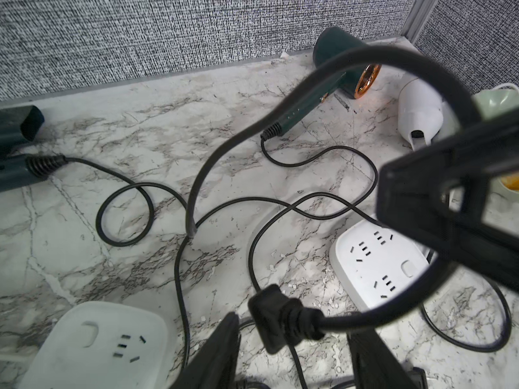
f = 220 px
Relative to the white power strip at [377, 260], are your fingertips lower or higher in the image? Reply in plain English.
The fingertips are lower in the image.
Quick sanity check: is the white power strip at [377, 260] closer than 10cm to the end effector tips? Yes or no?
No
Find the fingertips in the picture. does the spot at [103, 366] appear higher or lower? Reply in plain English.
The spot at [103, 366] is lower in the picture.
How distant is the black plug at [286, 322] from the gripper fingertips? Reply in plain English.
Approximately 1.3cm.
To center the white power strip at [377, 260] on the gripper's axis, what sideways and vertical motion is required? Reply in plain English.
It's 9.8cm right and 8.1cm down.
